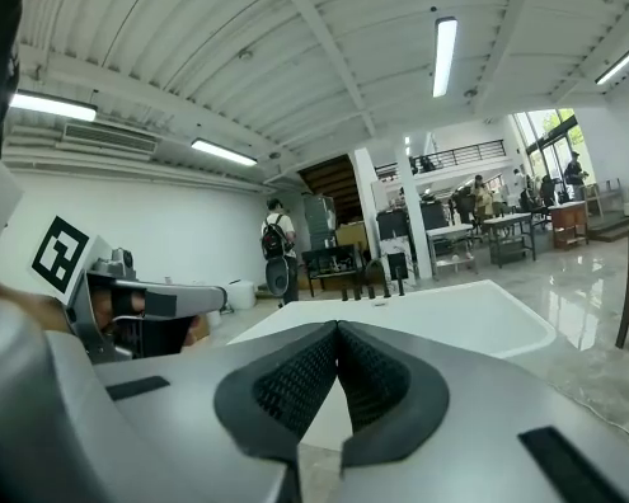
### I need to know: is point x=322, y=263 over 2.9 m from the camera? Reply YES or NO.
YES

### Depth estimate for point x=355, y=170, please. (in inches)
144.2 in or so.

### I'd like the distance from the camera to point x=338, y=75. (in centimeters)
Estimated at 172.0 cm.

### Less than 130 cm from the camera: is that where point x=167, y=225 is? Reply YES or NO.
NO

